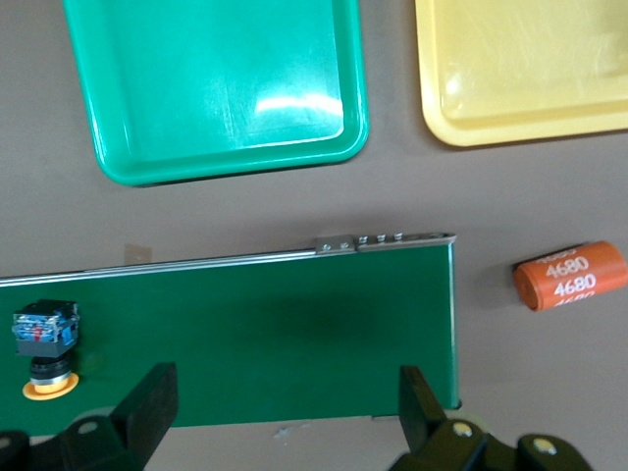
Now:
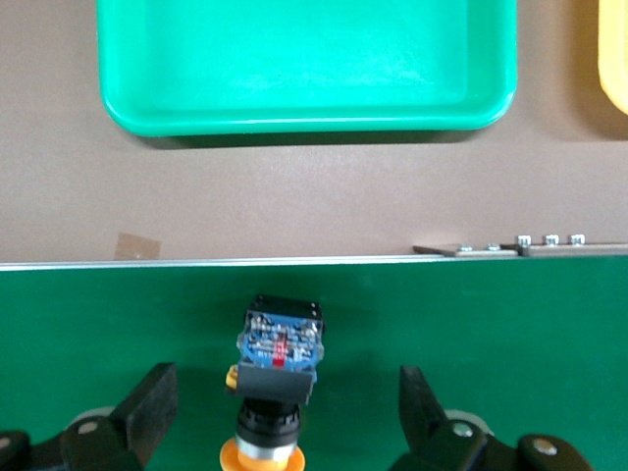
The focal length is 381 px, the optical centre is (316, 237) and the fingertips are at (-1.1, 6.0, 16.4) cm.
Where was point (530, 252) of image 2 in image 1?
[360, 250]
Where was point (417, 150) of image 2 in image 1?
[312, 173]
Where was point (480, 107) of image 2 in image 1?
[347, 143]
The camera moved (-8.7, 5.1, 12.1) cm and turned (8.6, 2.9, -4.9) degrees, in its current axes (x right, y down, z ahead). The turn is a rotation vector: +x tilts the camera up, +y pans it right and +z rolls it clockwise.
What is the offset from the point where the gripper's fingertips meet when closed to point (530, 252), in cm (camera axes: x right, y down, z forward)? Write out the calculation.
Same point in image 1: (360, 250)
Lens distortion: small
Corrected for the turn = (360, 250) rotated by (-8.6, -2.9, 4.9) degrees = (337, 311)
Shift in x = 337 - 530 = -193 px
Pixels from centre = 337 - 316 = 21 px
Depth = (focal length × move right - pixels from centre × move ahead) / shift = (381 × (-8.7) - 21 × 12.1) / (-193) = (-3314.7 - 254.1) / (-193) = -3568.8 / (-193) = 18.5 cm
Right of the camera = (x - centre x) × depth / focal length = (530 - 316) × 18.5 / 381 = 10.4 cm
Down from the camera = (y - centre y) × depth / focal length = (252 - 237) × 18.5 / 381 = 0.7 cm
Offset = (right, down, depth) - fingertips = (10.4, 0.7, 18.5) - (-1.1, 6.0, 16.4) = (11.5, -5.3, 2.1) cm
Between the fingers? no
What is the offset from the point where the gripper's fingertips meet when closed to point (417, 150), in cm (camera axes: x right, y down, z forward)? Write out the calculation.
Same point in image 1: (312, 173)
Lens distortion: small
Corrected for the turn = (312, 173) rotated by (-8.6, -2.9, 4.9) degrees = (296, 230)
Shift in x = 296 - 417 = -121 px
Pixels from centre = 296 - 316 = -20 px
Depth = (focal length × move right - pixels from centre × move ahead) / shift = (381 × (-8.7) - (-20) × 12.1) / (-121) = (-3314.7 - (-242)) / (-121) = -3072.7 / (-121) = 25.4 cm
Right of the camera = (x - centre x) × depth / focal length = (417 - 316) × 25.4 / 381 = 6.7 cm
Down from the camera = (y - centre y) × depth / focal length = (150 - 237) × 25.4 / 381 = -5.8 cm
Offset = (right, down, depth) - fingertips = (6.7, -5.8, 25.4) - (-1.1, 6.0, 16.4) = (7.8, -11.8, 9.0) cm
Between the fingers? no
